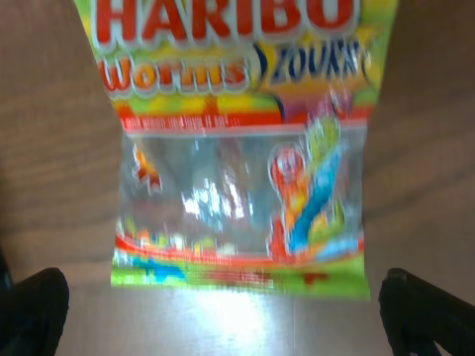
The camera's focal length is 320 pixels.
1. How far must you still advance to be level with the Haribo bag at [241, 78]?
60 millimeters along the approach axis.
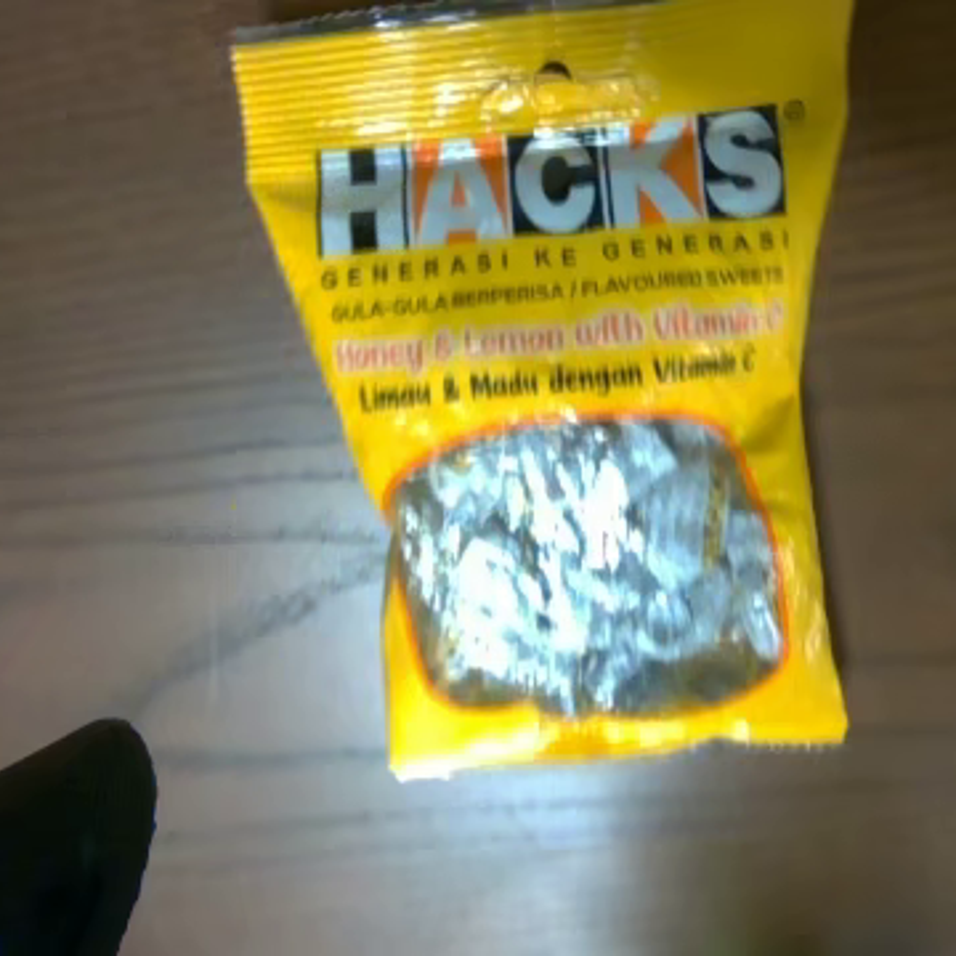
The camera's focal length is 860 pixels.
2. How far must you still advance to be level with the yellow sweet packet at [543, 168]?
94 millimeters along the approach axis.
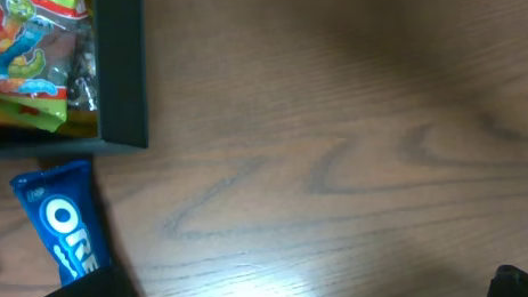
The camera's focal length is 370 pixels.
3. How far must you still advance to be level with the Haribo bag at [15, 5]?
203 millimeters along the approach axis.
